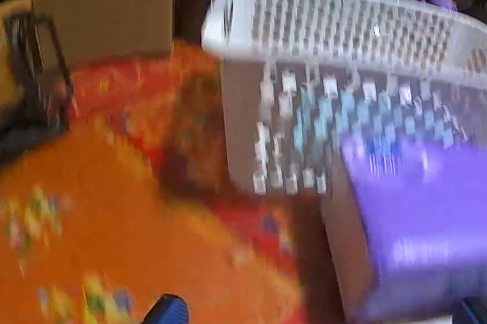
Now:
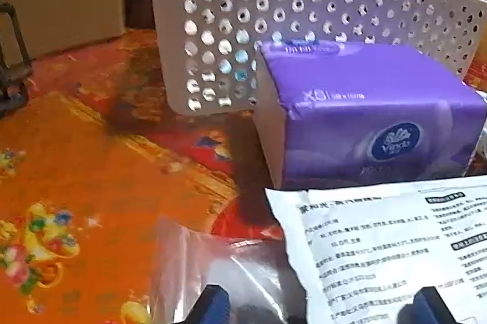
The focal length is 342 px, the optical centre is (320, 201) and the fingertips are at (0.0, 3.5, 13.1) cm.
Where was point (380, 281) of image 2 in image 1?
out of view
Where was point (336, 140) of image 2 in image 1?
[414, 290]
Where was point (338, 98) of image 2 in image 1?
[424, 254]
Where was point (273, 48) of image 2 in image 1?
[356, 160]
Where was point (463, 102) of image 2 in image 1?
out of view
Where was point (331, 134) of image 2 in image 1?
[412, 286]
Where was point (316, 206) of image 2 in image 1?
out of view
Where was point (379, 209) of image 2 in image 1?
out of view
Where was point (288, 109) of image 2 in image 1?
[378, 265]
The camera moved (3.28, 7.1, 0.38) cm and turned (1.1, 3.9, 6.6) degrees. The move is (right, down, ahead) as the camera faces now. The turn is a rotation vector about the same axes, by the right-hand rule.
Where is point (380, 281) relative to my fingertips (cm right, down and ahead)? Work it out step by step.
In image 1: out of view, so can't triangulate
Depth by eye ≈ 13.3 cm
Right of the camera ≈ 2.4 cm
Down from the camera ≈ 3.3 cm
Offset = (right, down, depth) - fingertips = (2.4, 3.3, 13.3) - (0.0, 3.5, 13.1) = (2.4, -0.2, 0.2) cm
Would the fingertips close on that exact spot? maybe
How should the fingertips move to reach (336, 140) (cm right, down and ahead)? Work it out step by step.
In image 1: (414, 290)
Lens distortion: small
Corrected for the turn = (414, 290) rotated by (-1.1, -3.9, -6.6) degrees = (400, 285)
Shift in y = 285 - 140 = 145 px
Pixels from centre = 285 - 201 = 84 px
Depth = (focal length · move down - pixels from centre · move ahead) / shift = (342 · 7.1 - 84 · 0.38) / 145 = (2428.2 - 31.92) / 145 = 2396.28 / 145 = 16.5 cm
Right of the camera = (x - centre x) · depth / focal length = (336 - 320) · 16.5 / 342 = 0.8 cm
Down from the camera = (y - centre y) · depth / focal length = (140 - 201) · 16.5 / 342 = -2.9 cm
Offset = (right, down, depth) - fingertips = (0.8, -2.9, 16.5) - (0.0, 3.5, 13.1) = (0.8, -6.4, 3.4) cm
Would the fingertips close on that exact spot? no
